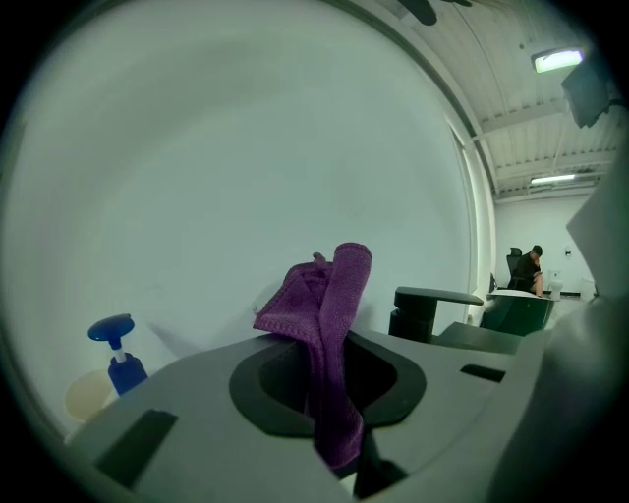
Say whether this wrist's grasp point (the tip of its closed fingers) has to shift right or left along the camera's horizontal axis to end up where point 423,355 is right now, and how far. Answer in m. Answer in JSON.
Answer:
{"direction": "right", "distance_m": 0.041}

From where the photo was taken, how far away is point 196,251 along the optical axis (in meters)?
0.11

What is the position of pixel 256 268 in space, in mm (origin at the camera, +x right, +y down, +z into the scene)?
(-58, 15, 134)

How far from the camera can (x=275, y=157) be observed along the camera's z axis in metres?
0.14

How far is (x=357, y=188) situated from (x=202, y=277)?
0.20 m

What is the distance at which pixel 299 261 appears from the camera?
153 mm

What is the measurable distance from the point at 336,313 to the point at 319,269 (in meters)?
0.03

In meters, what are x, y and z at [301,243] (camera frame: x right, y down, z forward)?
(-0.016, -0.010, 0.154)

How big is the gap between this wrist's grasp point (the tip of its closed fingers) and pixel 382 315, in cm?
14.5

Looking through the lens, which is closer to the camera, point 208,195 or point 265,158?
point 208,195

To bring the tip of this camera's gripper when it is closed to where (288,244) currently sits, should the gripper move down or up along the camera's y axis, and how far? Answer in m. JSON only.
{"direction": "up", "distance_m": 0.062}

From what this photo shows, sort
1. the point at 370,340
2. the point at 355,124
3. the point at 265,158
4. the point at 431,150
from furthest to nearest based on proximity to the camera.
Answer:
the point at 431,150 > the point at 355,124 > the point at 265,158 > the point at 370,340

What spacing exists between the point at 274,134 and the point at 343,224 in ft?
0.44

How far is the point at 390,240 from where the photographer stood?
217mm

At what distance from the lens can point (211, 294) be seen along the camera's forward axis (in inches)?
4.56

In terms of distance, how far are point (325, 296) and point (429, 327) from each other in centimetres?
13.3

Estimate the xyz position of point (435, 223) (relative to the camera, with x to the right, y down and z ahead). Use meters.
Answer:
(0.283, -0.069, 0.296)

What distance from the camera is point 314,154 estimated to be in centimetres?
16.0

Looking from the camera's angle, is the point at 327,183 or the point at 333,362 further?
the point at 327,183

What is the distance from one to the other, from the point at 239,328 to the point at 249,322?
11 mm

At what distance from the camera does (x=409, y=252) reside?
24.1 centimetres

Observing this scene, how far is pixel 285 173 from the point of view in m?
0.14

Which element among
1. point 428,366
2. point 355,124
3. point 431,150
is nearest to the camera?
point 428,366

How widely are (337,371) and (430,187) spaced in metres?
0.41

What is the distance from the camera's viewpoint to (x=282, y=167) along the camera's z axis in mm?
144

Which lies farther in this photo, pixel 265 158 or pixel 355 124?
pixel 355 124

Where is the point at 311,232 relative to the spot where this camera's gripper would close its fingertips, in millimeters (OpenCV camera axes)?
(-14, -75, 48)
